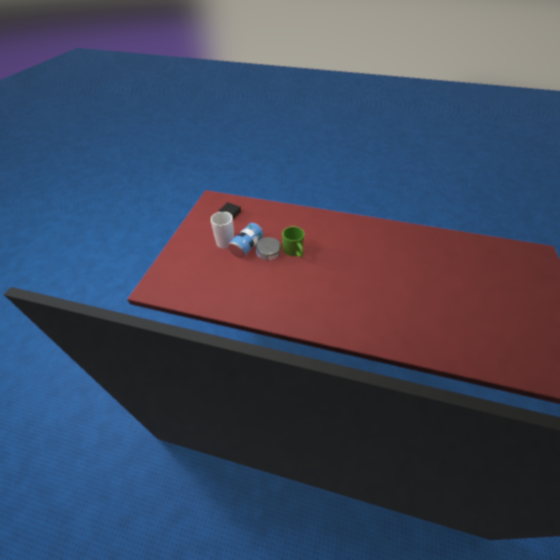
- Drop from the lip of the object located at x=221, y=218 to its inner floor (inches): 4.1
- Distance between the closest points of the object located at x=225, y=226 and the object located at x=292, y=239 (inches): 6.7
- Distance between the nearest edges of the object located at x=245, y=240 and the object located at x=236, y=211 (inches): 4.0
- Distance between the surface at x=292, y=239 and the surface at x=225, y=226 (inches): 9.3
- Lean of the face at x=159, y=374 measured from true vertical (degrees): 0
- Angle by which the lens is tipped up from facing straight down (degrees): 41
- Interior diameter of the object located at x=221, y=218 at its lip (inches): 2.6
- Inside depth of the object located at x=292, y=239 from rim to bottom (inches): 2.9
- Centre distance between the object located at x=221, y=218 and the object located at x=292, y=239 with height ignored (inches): 9.5
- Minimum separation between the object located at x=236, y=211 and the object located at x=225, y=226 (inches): 3.4
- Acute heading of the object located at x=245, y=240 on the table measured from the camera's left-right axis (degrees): 58
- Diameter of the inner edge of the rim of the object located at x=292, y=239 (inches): 2.7
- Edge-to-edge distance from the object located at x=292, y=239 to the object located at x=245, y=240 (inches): 3.0
